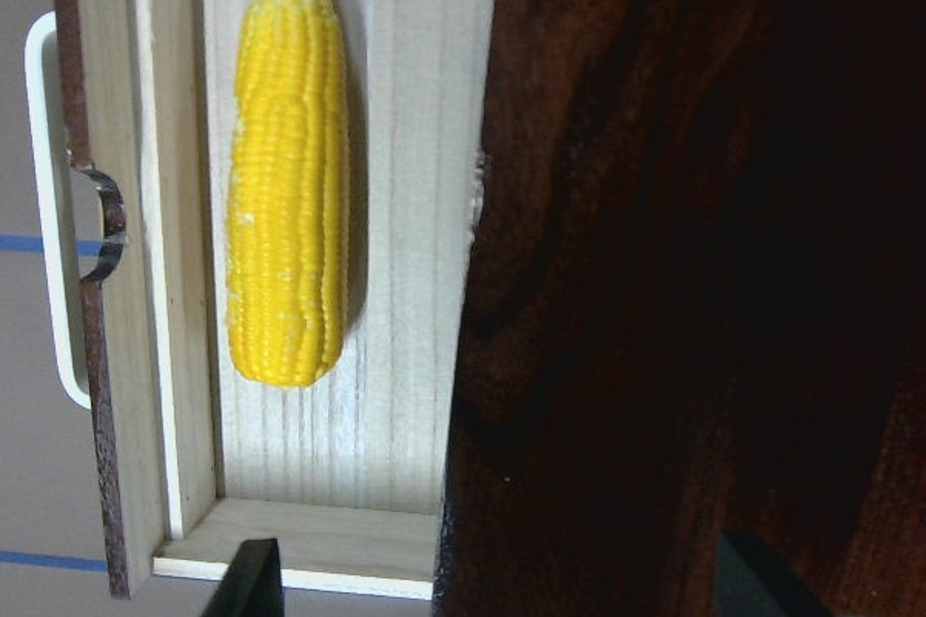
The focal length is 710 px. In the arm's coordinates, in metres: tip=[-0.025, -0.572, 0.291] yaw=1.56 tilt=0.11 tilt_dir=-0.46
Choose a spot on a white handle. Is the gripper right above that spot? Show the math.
White handle: at (48, 130)
Spot straight below the gripper: (486, 407)
Gap right in the image: about -0.173 m
Gap up in the image: about 0.098 m
Image right, in the arm's axes = (cos(yaw), sin(yaw)) = (cos(1.56), sin(1.56)) = (0.011, 1.000)
Image up, in the arm's axes = (-sin(yaw), cos(yaw)) = (-1.000, 0.011)
Move = gap right * image right + gap up * image up = -0.173 * (0.011, 1.000) + 0.098 * (-1.000, 0.011) = (-0.100, -0.172) m
New position = tip + move = (-0.025, -0.572) + (-0.100, -0.172) = (-0.125, -0.744) m
Distance to move = sqrt((-0.100)^2 + (-0.172)^2) = 0.199 m
Lined up (within 0.02 m)? 0.199 >= 0.02, so no
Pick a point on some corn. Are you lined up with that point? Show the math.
Corn: at (287, 198)
Spot straight below the gripper: (486, 407)
Gap right in the image: about -0.075 m
Gap up in the image: about 0.070 m
Image right, in the arm's axes = (cos(yaw), sin(yaw)) = (cos(1.56), sin(1.56)) = (0.011, 1.000)
Image up, in the arm's axes = (-sin(yaw), cos(yaw)) = (-1.000, 0.011)
Move = gap right * image right + gap up * image up = -0.075 * (0.011, 1.000) + 0.070 * (-1.000, 0.011) = (-0.071, -0.074) m
New position = tip + move = (-0.025, -0.572) + (-0.071, -0.074) = (-0.096, -0.646) m
Distance to move = sqrt((-0.071)^2 + (-0.074)^2) = 0.103 m
Lined up (within 0.02 m)? 0.103 >= 0.02, so no
